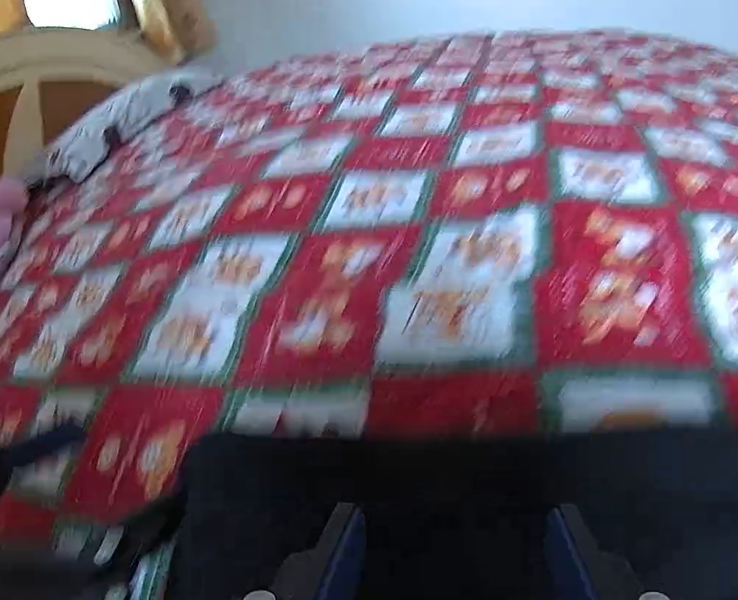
<question>Estimate how far the spot at pixel [488, 191] lies from the spot at pixel [461, 91] in the physical scene. Use cm. No need to be exact. Return JSON.</question>
<answer>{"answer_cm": 30}</answer>
<question>Estimate how far the spot at pixel [514, 371] lies from the spot at pixel [711, 300] in the physical scene. Use cm. No need to be exact. Return JSON.</question>
<answer>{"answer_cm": 13}</answer>
<question>Estimate how far the spot at pixel [299, 234] lies from the spot at pixel [376, 246] in the physical scene. Use cm. No need to be exact. Return JSON.</question>
<answer>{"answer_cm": 7}</answer>
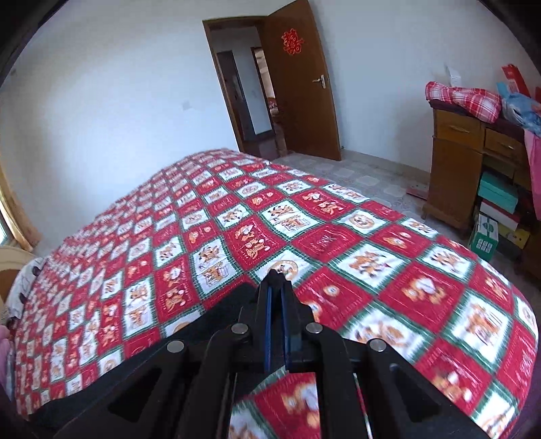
<question>Estimate how far the spot at pixel [363, 121] lies from the spot at pixel [311, 55] in the physical scene. Use cm. No need to be exact. Return JSON.</question>
<answer>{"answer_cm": 88}</answer>
<question>Estimate how far the spot at pixel [314, 166] lies from the spot at pixel [294, 113] in the physical scene. Use cm. No need to be exact. Return JSON.</question>
<answer>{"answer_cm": 78}</answer>
<question>Estimate how far the spot at pixel [202, 108] lies from the spot at pixel [154, 155] in the physical scene. Use cm. No need to be exact. Return JSON.</question>
<answer>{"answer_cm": 70}</answer>
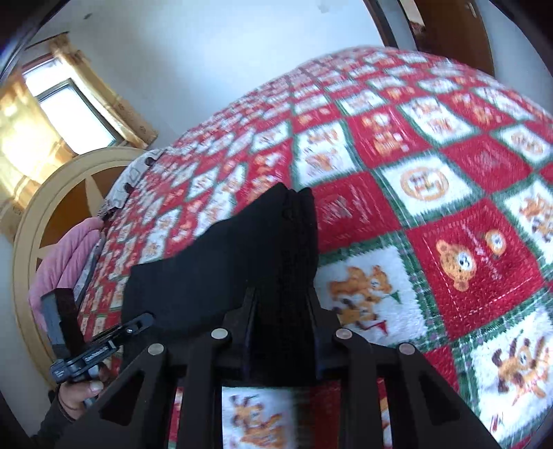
<question>Estimate how far the spot at pixel [370, 140] lies from the spot at pixel [180, 208] in the physical scene. Use cm. No need to be exact. Return JSON.</question>
<answer>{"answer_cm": 38}</answer>
<question>Estimate how far the spot at pixel [400, 373] lies from the spot at pixel [172, 334] in the physical scene. Use cm. No need to be exact. Return JSON.</question>
<answer>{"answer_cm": 23}</answer>
<question>Estimate how far the spot at pixel [375, 75] lies from the spot at pixel [408, 193] in the physical scene. Use cm. No need to be exact. Return JSON.</question>
<answer>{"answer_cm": 41}</answer>
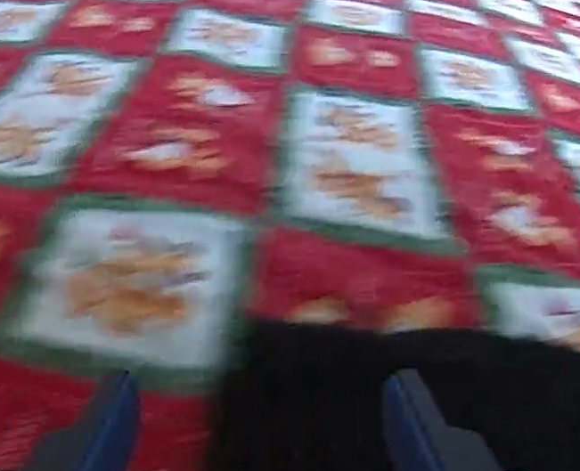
<question>Estimate how far the spot at pixel [523, 383] lies from the spot at pixel [260, 396] in the physical scene. Use cm. No need to be exact. Return JSON.</question>
<answer>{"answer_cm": 9}</answer>
<question>Estimate how far the spot at pixel [356, 370] lies from the spot at pixel [286, 61] in the physical scene. Use cm. No need to be exact. Return JSON.</question>
<answer>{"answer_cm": 26}</answer>
<question>Estimate how far the spot at pixel [244, 149] lies from the spot at pixel [110, 402] in the physical scene. Use cm. No need to be exact. Return JSON.</question>
<answer>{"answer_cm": 20}</answer>
